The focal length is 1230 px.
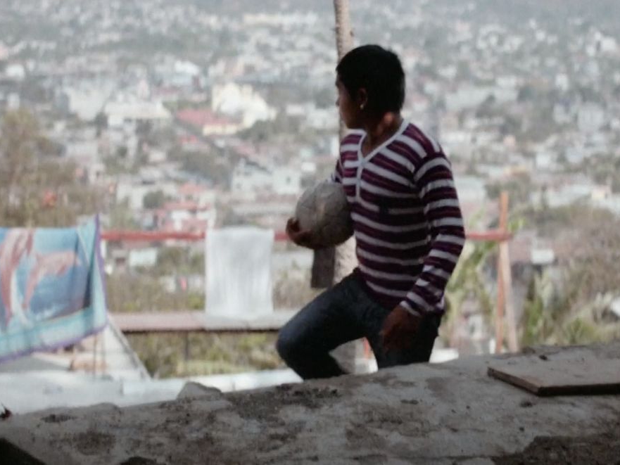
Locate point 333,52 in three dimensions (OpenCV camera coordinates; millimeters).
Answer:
(593, -4591, 31340)

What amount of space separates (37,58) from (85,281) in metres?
18.7

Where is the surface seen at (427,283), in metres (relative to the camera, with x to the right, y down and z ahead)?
(0.39, 0.17, 4.06)

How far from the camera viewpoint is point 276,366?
1645 cm

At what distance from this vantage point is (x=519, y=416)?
12.8 feet

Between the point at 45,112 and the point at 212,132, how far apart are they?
3530mm

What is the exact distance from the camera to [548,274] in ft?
57.0

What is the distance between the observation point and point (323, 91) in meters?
27.9

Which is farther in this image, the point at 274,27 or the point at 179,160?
the point at 274,27

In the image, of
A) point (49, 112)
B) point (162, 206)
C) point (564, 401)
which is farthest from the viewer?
point (49, 112)

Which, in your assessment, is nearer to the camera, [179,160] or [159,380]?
[159,380]

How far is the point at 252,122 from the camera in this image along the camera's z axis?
83.6 feet

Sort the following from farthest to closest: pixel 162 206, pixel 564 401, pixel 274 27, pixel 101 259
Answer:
pixel 274 27, pixel 162 206, pixel 101 259, pixel 564 401

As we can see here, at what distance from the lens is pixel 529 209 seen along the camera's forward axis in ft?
71.9

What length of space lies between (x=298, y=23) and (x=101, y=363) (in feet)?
64.9

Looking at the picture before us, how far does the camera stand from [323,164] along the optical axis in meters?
23.5

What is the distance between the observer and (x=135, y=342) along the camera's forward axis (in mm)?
16547

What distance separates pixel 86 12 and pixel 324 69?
6.12 meters

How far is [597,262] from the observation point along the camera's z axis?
1875cm

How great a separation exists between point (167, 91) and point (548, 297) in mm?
12672

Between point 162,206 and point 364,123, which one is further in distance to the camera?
point 162,206

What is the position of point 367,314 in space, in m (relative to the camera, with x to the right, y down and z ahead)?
(0.20, 0.28, 4.28)

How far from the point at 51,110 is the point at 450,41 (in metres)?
10.2
